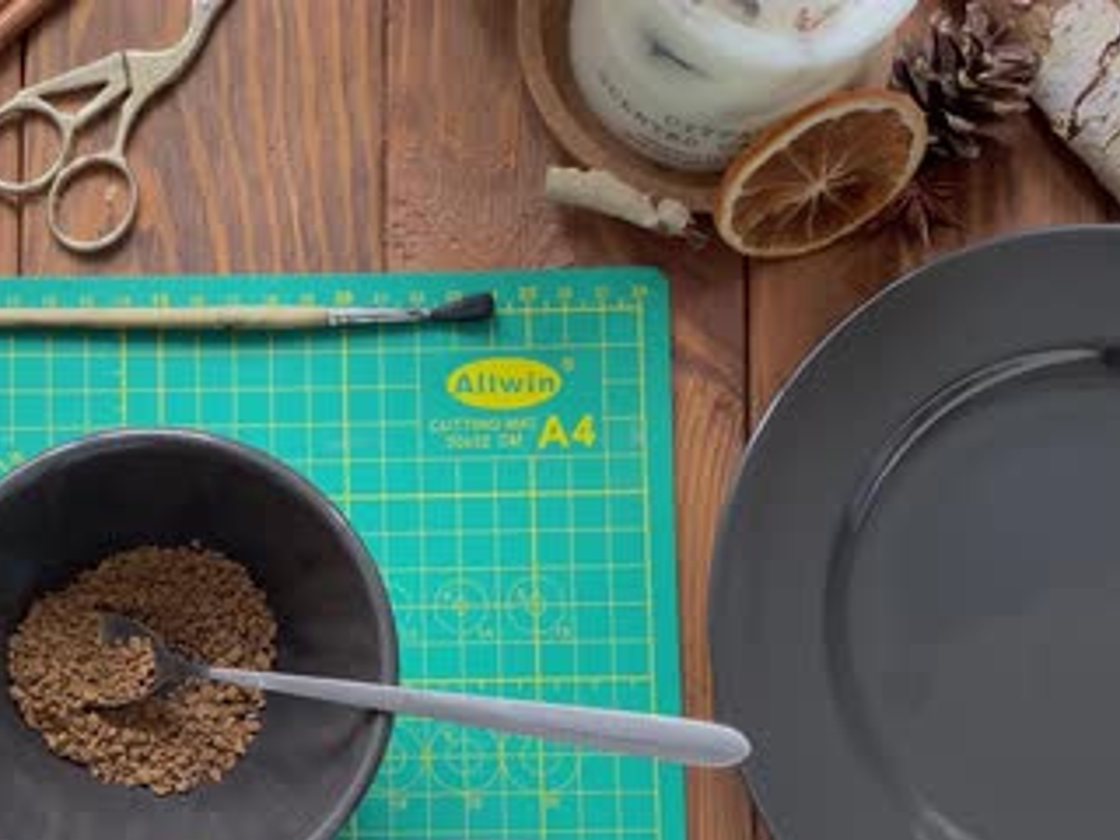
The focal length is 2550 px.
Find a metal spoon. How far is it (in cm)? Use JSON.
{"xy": [460, 705], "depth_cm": 60.3}
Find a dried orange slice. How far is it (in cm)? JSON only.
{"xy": [820, 173], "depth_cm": 65.7}
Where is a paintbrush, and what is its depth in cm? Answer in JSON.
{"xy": [155, 316], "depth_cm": 68.8}
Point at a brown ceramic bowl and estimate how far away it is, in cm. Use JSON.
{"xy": [61, 792], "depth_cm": 65.6}
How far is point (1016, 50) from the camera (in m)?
0.662
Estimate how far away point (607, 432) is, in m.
0.693
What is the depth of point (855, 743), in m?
0.670
